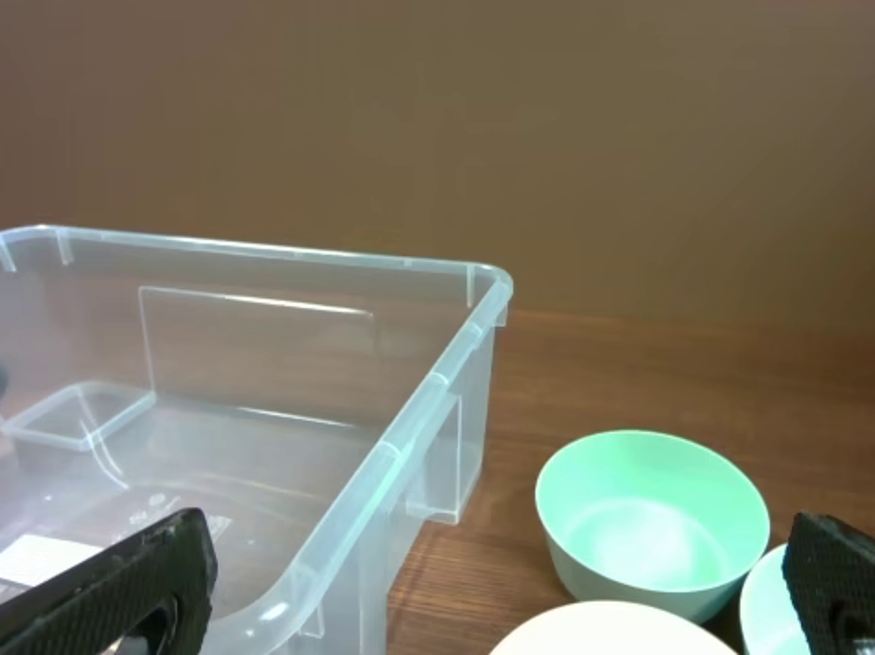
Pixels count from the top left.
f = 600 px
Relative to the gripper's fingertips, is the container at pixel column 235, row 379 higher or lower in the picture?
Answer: higher
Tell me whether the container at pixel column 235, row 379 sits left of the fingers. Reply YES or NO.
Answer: YES
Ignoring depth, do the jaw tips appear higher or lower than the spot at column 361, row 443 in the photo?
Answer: lower
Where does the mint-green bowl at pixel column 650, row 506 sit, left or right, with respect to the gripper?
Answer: right
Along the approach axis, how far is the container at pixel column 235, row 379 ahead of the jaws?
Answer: about 31.8 centimeters
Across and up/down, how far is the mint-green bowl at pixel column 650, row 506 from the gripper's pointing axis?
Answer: 8.1 centimeters right, 18.2 centimeters down
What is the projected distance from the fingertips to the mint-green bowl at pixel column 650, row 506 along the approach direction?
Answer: about 21.3 centimeters
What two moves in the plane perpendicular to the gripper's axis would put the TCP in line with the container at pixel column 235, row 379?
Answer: 21.3 centimeters left, 15.6 centimeters down
